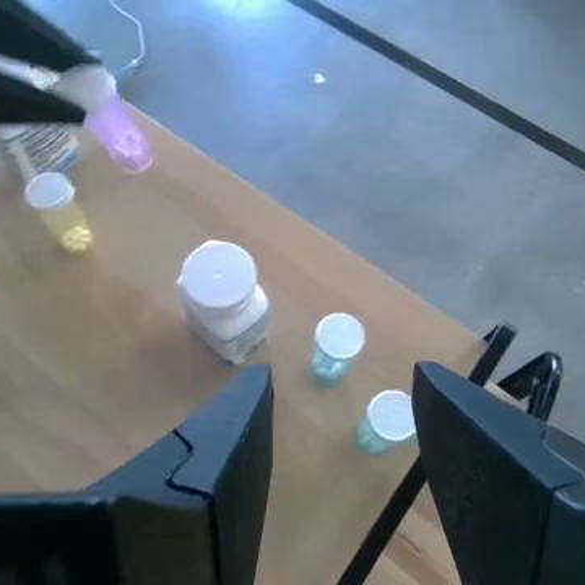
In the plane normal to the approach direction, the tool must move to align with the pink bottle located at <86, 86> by 11 centimeters to the left and 6 centimeters up.
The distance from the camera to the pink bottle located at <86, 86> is 24 centimeters.
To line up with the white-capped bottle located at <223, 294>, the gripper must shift left.
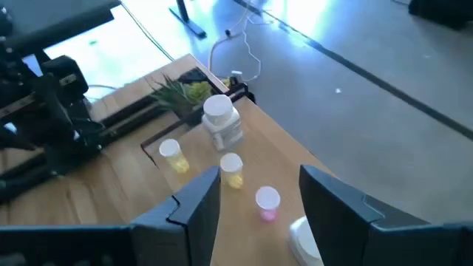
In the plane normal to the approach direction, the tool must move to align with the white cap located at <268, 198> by 2 centimeters to the right and 11 centimeters down.
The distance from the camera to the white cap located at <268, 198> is 27 centimeters.
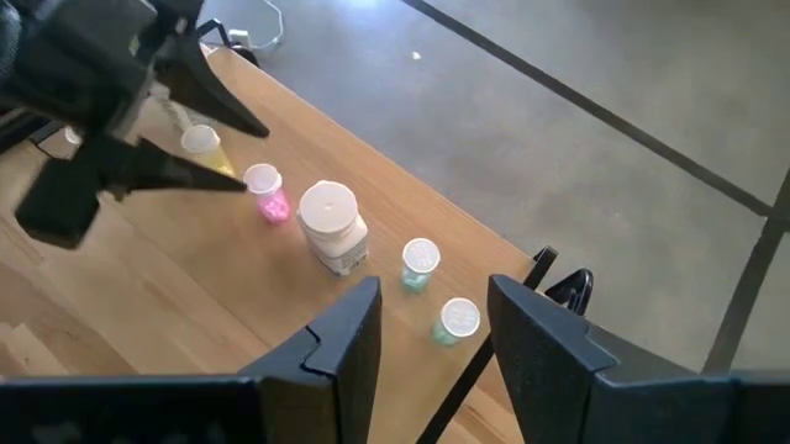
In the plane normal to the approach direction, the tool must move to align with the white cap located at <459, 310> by 3 centimeters to the right and 9 centimeters down.
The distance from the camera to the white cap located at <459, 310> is 27 centimeters.
